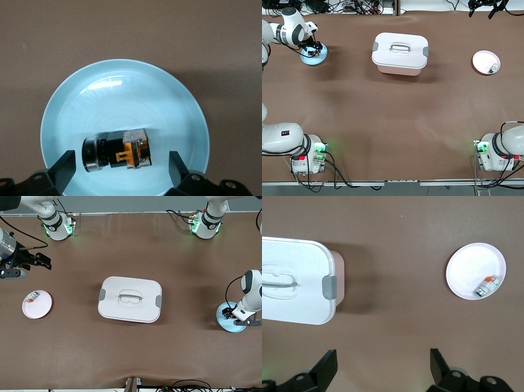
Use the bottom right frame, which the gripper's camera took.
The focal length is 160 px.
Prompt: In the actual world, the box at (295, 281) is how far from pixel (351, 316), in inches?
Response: My estimate is 9.5 inches.

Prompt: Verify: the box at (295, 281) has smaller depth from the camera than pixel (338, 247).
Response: Yes.

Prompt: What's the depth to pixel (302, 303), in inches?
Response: It's roughly 17.8 inches from the lens.

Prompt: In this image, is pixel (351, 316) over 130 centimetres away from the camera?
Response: No.

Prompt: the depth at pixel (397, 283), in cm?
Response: 56.3 centimetres or so.

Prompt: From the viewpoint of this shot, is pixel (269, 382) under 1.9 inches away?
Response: No.

